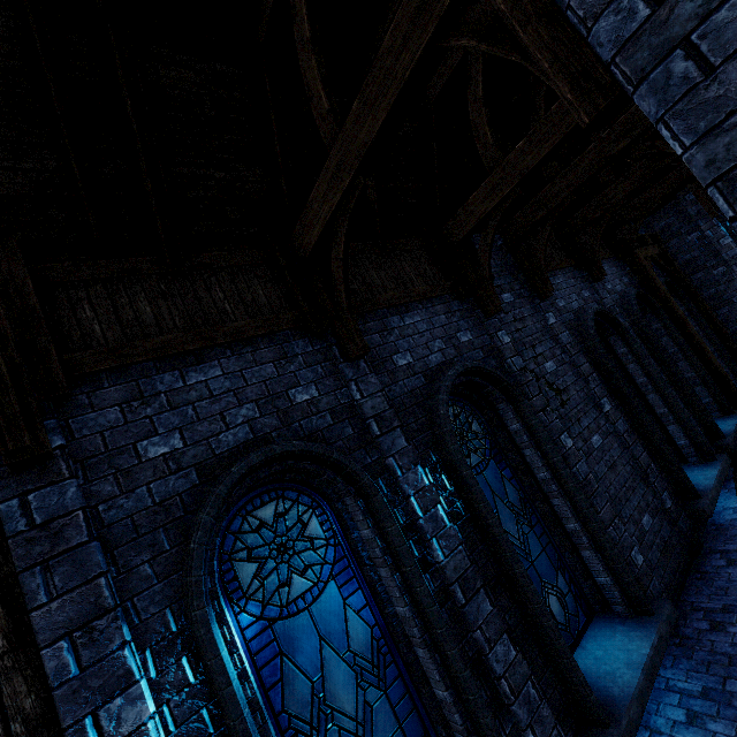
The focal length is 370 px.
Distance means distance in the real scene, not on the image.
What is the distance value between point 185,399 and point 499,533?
3670 millimetres

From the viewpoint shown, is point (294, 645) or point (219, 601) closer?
point (219, 601)

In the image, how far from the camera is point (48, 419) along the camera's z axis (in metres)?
2.79

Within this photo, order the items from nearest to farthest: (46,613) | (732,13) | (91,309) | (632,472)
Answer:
(732,13) → (46,613) → (91,309) → (632,472)

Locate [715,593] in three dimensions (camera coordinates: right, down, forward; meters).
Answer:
(5.23, 3.39, 5.55)

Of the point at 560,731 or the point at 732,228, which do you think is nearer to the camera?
the point at 560,731

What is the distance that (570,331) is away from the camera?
7723 millimetres

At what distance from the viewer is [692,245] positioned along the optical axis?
527 inches

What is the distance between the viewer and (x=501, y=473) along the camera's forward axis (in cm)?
556

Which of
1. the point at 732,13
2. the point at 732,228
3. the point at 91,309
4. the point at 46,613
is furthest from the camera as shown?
the point at 732,228

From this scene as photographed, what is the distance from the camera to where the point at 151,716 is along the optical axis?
7.92 ft

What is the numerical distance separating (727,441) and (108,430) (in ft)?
39.1

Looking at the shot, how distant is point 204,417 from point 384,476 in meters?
1.97

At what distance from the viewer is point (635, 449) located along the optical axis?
22.5 ft

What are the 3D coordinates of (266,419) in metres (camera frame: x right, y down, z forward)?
(-1.02, 0.51, 3.70)

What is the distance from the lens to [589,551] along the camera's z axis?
17.0 feet

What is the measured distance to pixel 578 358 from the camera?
23.8ft

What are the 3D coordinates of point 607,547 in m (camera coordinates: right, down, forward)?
(3.31, 2.48, 5.11)

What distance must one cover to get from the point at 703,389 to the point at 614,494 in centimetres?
664

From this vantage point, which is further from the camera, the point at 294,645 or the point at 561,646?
the point at 561,646

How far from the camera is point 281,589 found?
3.50m

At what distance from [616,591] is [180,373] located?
621 cm

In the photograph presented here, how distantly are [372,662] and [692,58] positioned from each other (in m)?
4.91
